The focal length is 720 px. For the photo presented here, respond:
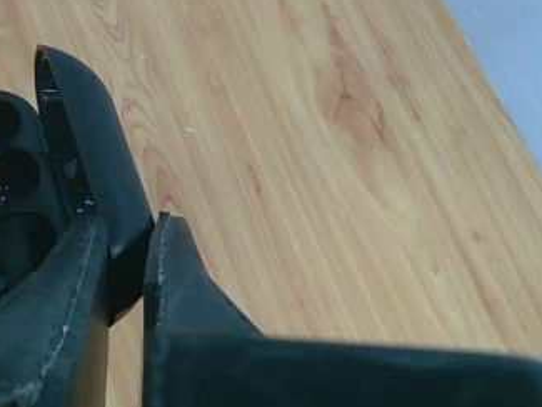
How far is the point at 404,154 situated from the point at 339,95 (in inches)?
2.65

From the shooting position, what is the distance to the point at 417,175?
0.575 metres

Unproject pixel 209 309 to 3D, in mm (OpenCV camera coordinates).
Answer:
(-8, 14, 95)

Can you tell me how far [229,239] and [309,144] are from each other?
107 millimetres

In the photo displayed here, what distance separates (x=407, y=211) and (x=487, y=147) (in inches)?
4.36

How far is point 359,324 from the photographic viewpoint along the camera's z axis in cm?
50.2

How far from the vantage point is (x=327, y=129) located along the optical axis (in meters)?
0.556

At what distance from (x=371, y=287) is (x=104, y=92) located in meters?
0.392

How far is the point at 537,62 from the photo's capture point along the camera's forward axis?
0.617m

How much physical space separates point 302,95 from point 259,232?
0.408 ft

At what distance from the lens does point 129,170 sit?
141 millimetres

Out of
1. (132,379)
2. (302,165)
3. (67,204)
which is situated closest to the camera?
(132,379)

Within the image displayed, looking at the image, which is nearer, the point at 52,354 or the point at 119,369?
the point at 119,369

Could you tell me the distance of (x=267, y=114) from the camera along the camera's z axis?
535 millimetres

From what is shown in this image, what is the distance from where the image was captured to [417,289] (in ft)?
1.753

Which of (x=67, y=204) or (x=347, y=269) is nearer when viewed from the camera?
(x=67, y=204)

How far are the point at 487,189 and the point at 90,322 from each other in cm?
54.4

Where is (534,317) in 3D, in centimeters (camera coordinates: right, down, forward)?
(18.9, 8.2, 57.2)

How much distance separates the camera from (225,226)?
0.484 metres

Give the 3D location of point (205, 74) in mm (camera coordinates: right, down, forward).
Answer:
(-49, -96, 524)

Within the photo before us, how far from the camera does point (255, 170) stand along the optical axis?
0.512 m

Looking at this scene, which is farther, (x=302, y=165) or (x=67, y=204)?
(x=302, y=165)

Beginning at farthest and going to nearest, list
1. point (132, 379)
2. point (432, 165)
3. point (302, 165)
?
point (432, 165), point (302, 165), point (132, 379)
